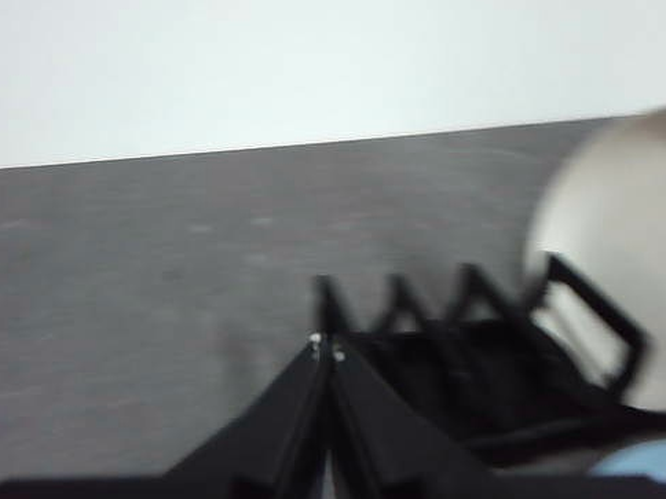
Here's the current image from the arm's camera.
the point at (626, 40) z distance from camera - 84.1cm
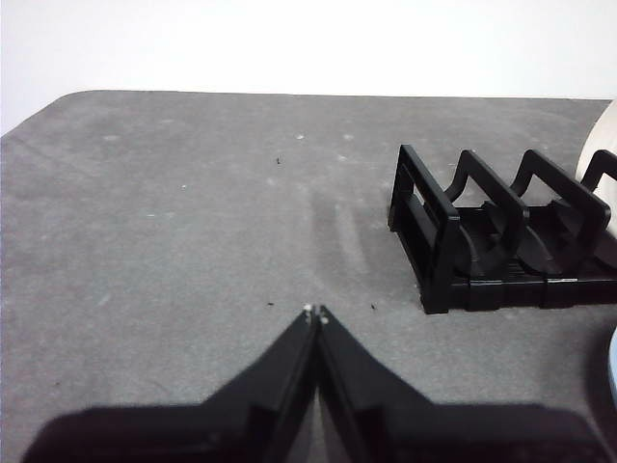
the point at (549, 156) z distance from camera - 54.7cm
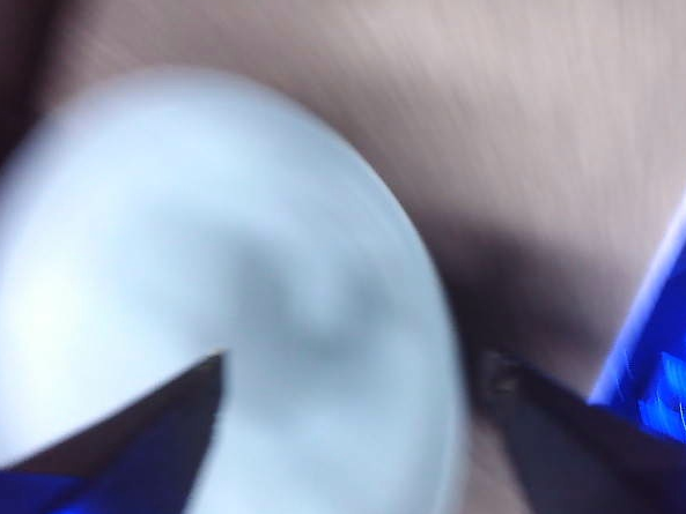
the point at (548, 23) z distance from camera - 16.1cm
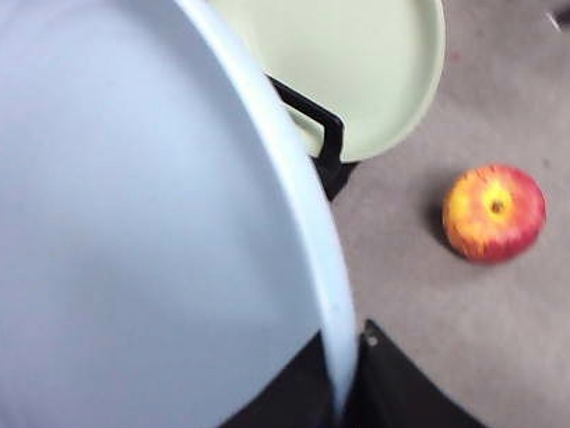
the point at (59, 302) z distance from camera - 20.2cm
